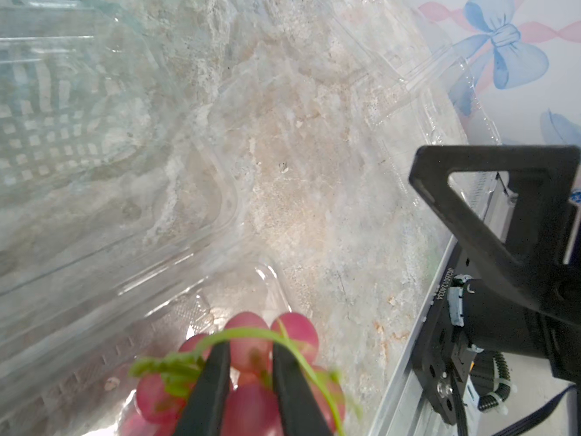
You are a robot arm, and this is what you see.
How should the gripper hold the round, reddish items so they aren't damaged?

Grip them lightly, or lift them by the stem, so they don't get squashed.

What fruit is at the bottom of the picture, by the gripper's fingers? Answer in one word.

Grapes

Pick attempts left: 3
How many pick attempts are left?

3 attempts

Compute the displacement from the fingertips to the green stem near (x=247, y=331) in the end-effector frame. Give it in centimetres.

0.2 centimeters left, then 0.3 centimeters up, then 0.4 centimeters forward.

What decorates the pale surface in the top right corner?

Blue bows and pink ribbons

